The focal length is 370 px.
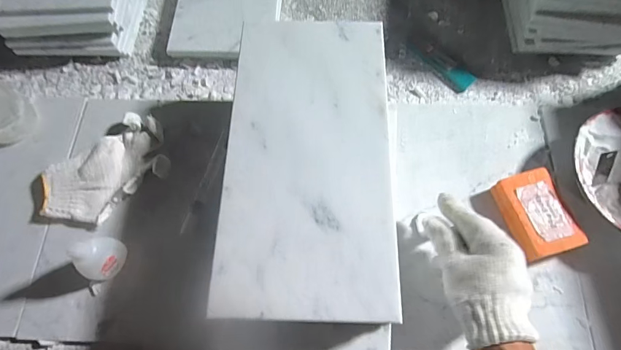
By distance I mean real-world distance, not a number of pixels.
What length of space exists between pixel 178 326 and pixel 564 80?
59.8 cm

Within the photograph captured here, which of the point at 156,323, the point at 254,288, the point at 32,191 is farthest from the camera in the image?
the point at 32,191

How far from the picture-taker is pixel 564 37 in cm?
50.4

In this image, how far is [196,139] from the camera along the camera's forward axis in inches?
18.86

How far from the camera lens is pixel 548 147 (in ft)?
1.556

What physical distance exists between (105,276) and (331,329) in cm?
25.1

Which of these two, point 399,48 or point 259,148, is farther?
point 399,48

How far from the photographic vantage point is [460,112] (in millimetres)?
494

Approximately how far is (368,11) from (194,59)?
280 mm

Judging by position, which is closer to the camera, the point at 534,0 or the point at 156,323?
the point at 156,323

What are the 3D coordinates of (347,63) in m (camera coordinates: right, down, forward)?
(0.037, -0.114, 0.378)

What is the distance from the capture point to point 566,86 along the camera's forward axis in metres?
0.524

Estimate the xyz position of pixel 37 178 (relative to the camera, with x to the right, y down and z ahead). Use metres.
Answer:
(-0.340, 0.004, 0.458)

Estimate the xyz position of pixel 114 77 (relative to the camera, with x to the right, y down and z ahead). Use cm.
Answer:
(-28.7, -14.3, 54.0)

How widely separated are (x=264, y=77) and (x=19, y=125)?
0.357 meters

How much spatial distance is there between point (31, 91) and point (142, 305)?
36.5 cm

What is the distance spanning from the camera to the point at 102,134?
1.599 feet

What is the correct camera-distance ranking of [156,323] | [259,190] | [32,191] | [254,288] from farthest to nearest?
[32,191] → [156,323] → [259,190] → [254,288]

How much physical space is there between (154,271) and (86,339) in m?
0.099

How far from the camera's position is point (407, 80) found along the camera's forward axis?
0.530 meters

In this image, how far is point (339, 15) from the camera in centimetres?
58.4

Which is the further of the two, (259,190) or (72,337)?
(72,337)

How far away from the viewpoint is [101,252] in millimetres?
380
